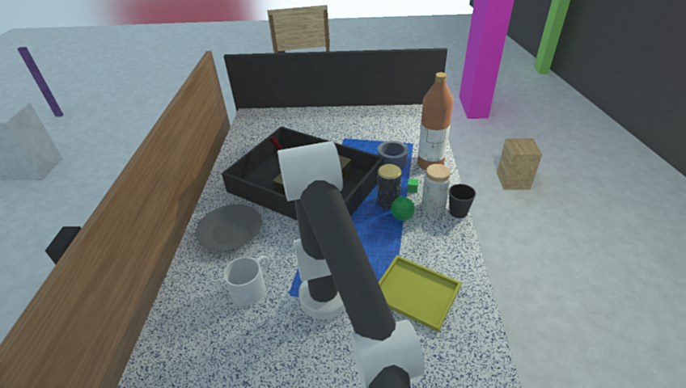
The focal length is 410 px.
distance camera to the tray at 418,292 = 38.9 inches
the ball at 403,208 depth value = 44.6 inches
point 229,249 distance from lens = 42.9 inches
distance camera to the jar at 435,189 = 44.1 inches
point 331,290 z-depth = 36.3 inches
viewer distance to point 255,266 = 39.6 inches
